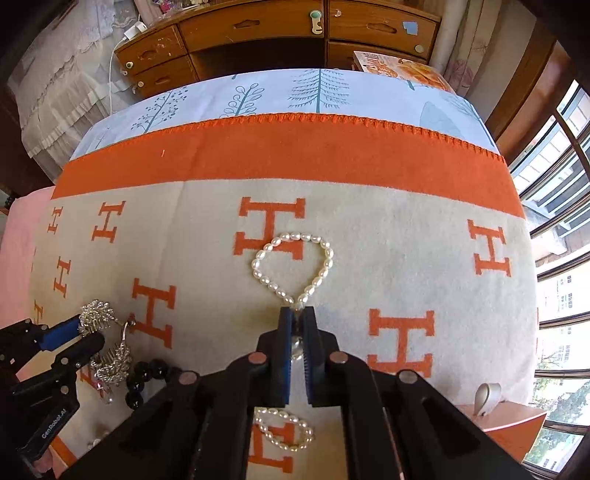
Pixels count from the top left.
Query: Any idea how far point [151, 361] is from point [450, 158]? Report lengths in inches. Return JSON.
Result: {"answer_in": 11.4}
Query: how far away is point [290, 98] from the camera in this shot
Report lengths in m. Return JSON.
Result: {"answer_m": 0.191}
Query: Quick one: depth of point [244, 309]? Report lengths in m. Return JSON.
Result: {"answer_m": 0.134}
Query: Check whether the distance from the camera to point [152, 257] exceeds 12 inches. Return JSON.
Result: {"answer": false}
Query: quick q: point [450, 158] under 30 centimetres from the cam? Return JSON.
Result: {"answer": true}
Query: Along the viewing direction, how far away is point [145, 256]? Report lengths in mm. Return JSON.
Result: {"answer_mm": 150}
